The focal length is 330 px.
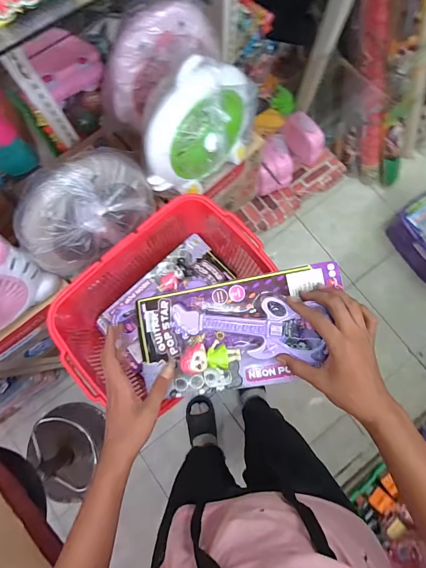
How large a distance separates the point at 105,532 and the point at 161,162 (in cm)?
56.6

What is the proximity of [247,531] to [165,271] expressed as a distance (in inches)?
20.16

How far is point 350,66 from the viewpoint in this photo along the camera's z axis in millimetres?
1159

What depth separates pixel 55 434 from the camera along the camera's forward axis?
1.228 meters

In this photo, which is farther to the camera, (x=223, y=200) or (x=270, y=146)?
(x=270, y=146)

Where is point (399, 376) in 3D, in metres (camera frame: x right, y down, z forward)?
(0.814, 0.399, 1.450)

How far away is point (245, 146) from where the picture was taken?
0.735 m

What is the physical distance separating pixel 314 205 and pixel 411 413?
983mm

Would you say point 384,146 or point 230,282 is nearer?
point 230,282

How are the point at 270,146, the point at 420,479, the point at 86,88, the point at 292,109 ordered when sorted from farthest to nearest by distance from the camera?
the point at 292,109
the point at 270,146
the point at 86,88
the point at 420,479

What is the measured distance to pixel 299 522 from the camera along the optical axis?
0.434 m

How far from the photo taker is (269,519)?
0.436 m

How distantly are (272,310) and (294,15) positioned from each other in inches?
52.13

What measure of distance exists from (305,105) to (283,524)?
57.55 inches

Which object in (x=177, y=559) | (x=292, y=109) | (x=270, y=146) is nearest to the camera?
(x=177, y=559)

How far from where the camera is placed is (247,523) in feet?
1.416

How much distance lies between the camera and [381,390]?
1.316 feet

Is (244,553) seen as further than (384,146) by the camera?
No

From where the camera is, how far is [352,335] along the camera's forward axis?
404mm

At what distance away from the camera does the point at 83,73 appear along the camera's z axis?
0.831m

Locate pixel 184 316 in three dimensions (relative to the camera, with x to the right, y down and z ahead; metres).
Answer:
(-0.042, 0.046, 0.484)

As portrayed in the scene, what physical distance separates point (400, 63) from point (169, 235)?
102.3 centimetres

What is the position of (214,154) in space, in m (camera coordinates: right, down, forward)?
(0.002, -0.255, 0.629)
